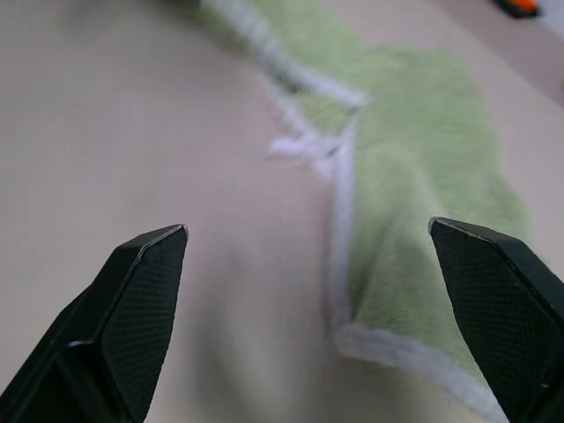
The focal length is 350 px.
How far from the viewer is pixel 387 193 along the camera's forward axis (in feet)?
0.588

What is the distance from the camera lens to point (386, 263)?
5.96 inches

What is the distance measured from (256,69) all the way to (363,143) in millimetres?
81

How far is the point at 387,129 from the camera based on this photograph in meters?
0.222

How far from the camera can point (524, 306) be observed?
0.062 metres

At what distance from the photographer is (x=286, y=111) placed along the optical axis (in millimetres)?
205

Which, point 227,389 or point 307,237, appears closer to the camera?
point 227,389

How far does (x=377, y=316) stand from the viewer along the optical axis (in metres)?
0.135

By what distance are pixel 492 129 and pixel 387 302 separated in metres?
0.192

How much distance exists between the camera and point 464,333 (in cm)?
8.4

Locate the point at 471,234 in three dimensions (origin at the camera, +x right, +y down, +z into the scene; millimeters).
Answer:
(46, 6, 82)

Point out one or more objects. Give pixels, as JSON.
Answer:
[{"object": "towel", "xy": [414, 166]}]

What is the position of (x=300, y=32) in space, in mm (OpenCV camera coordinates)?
(17, -137, 265)

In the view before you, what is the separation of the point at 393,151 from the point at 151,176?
139 millimetres

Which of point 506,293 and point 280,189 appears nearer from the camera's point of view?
point 506,293

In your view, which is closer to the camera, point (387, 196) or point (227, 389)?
point (227, 389)

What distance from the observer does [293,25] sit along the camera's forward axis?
0.877 ft

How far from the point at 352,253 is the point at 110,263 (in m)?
0.110
